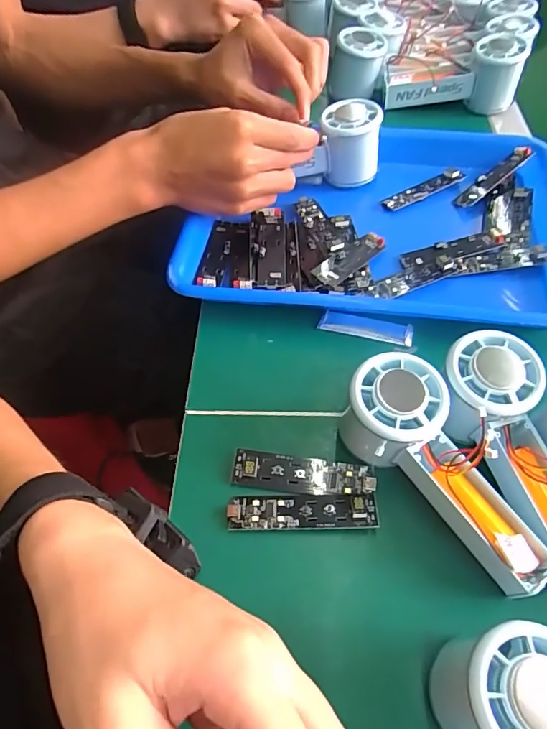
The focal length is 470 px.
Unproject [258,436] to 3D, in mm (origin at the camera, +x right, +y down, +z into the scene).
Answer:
(-11, 51, 326)

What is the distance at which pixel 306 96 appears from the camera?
42.1cm

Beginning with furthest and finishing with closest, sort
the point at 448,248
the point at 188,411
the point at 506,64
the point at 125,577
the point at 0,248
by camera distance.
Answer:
the point at 506,64 > the point at 448,248 > the point at 0,248 > the point at 188,411 > the point at 125,577

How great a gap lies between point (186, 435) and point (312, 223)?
9.20 inches

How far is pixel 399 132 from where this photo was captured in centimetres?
49.0

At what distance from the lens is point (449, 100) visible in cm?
55.6

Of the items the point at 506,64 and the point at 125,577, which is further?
the point at 506,64

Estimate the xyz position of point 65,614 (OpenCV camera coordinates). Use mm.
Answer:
(-76, 92, 165)

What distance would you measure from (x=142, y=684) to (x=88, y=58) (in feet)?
1.92

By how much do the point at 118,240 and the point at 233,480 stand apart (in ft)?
1.12

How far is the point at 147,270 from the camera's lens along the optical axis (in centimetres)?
53.8

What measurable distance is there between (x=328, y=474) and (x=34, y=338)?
0.31m

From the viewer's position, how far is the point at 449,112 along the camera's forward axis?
565 millimetres

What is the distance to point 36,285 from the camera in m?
0.46

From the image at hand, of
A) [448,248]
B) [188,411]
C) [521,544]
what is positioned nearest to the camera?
[521,544]

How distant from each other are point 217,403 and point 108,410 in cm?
16.2

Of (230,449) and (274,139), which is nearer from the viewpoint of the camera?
(230,449)

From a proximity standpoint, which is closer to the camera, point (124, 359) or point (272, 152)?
point (272, 152)

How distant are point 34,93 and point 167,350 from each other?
34.0cm

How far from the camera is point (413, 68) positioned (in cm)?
54.9

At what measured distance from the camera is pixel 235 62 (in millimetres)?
438

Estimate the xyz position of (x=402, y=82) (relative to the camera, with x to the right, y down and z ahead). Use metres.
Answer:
(0.145, -0.314, 0.547)

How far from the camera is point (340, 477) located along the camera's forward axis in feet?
0.99
